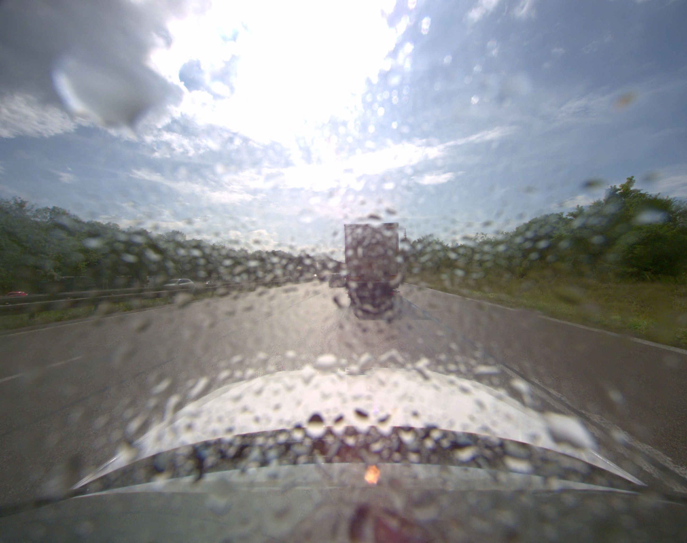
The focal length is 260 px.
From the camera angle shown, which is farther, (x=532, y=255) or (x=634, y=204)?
(x=532, y=255)

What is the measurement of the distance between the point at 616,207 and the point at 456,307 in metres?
15.6

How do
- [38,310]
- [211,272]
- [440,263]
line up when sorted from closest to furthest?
[38,310], [440,263], [211,272]

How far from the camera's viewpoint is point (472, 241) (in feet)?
111

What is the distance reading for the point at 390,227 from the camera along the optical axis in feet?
39.4

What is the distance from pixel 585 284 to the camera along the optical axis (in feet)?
49.4

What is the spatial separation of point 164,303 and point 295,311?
26.0ft

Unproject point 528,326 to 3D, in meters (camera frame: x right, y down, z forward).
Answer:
(4.73, 1.47, 6.74)

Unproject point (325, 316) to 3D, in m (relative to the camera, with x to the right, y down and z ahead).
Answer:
(-0.79, 1.60, 8.95)

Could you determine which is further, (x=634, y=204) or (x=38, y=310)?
(x=634, y=204)

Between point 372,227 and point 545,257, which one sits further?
point 545,257

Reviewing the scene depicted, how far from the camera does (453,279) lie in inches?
1419

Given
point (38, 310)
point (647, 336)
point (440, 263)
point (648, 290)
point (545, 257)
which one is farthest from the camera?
point (440, 263)

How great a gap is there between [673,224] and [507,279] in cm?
1075

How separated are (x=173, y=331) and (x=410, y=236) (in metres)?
9.63

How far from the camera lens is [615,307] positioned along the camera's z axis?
11.2 m

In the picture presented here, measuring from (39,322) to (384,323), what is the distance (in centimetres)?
1089

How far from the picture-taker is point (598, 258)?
15354 millimetres

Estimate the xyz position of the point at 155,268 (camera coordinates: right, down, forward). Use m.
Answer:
(-36.18, -0.29, 48.27)

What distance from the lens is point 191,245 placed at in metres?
66.7

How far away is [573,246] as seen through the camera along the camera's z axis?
1644 centimetres

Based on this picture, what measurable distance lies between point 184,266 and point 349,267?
60.3 metres

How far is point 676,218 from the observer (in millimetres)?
13760
